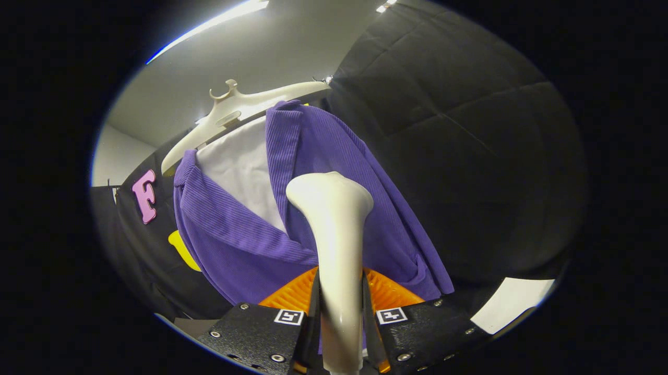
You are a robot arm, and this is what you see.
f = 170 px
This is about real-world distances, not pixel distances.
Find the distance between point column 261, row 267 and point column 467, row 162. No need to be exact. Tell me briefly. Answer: Roughly 64 cm in a straight line.
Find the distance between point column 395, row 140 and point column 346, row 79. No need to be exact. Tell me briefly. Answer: Roughly 47 cm in a straight line.
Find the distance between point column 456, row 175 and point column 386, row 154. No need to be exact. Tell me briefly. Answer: Roughly 35 cm in a straight line.
